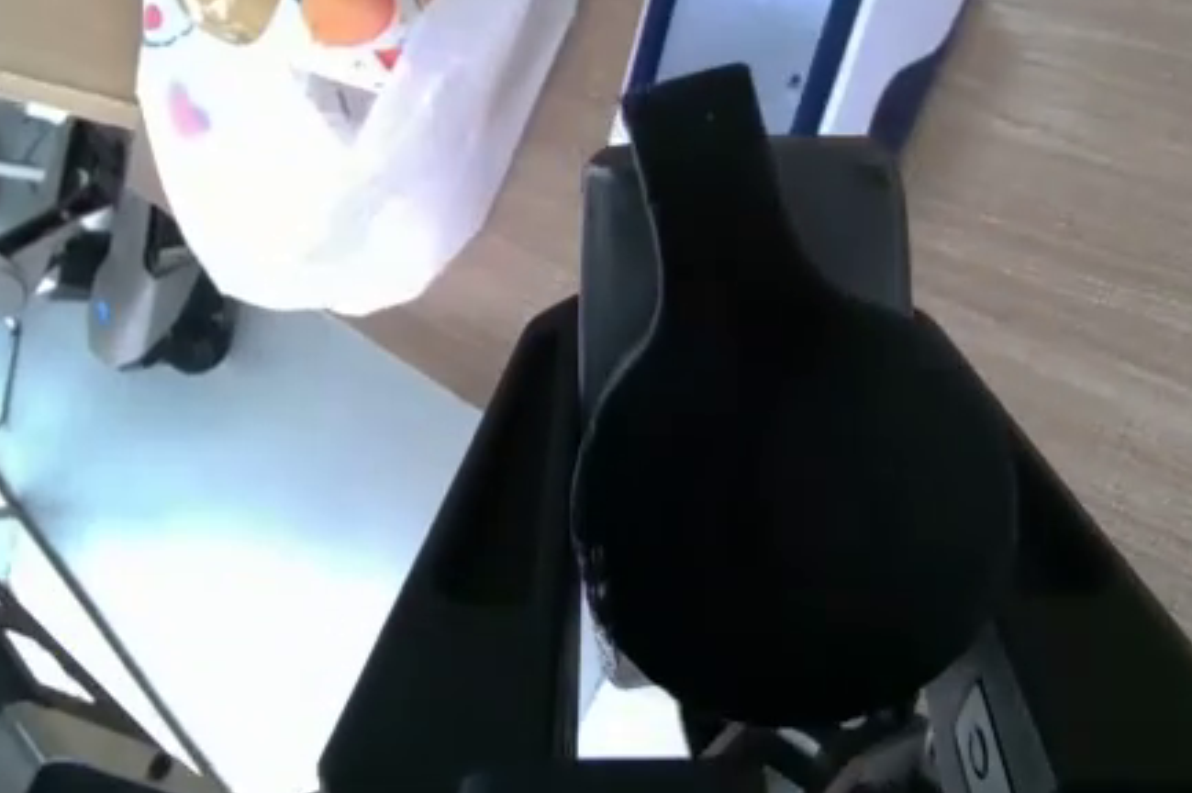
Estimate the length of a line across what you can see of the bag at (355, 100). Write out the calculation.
True size ≈ 18.2 cm
Edge pixels: (139, 100), (532, 100)
Size in the image = 532 - 139 = 393 px
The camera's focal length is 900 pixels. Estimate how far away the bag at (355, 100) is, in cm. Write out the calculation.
Depth = focal length × true size / size in the image = 900 × 18.2 / 393 = 41.7 cm
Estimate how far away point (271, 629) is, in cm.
183.4
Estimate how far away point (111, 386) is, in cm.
231.1
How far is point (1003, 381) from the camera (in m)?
0.30
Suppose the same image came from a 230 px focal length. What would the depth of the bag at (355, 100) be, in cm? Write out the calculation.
Depth = focal length × true size / size in the image = 230 × 18.2 / 393 = 10.7 cm
